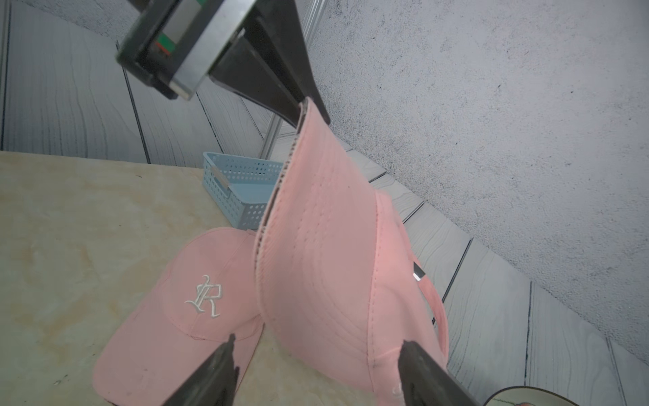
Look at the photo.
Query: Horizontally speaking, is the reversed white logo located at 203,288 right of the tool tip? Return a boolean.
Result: False
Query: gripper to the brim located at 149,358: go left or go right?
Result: Left.
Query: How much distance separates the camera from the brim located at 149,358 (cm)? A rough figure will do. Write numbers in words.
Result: Twenty-seven centimetres.
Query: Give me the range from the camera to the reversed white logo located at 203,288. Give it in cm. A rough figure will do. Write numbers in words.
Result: Thirty centimetres.
